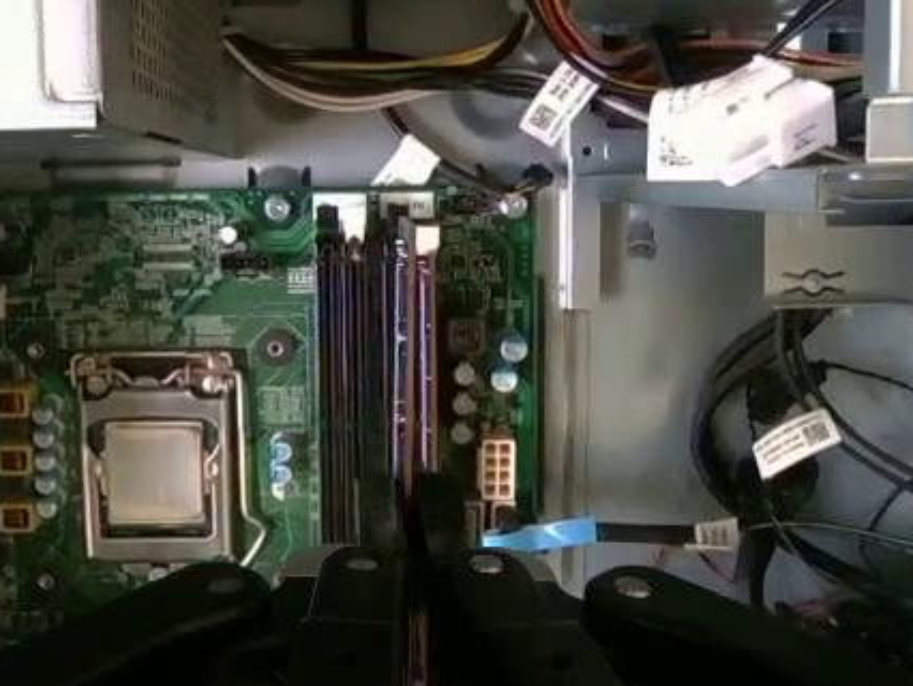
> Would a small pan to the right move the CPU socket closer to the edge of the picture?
yes
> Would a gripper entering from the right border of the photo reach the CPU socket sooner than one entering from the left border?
no
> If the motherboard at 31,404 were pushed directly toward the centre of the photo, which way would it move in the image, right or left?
right
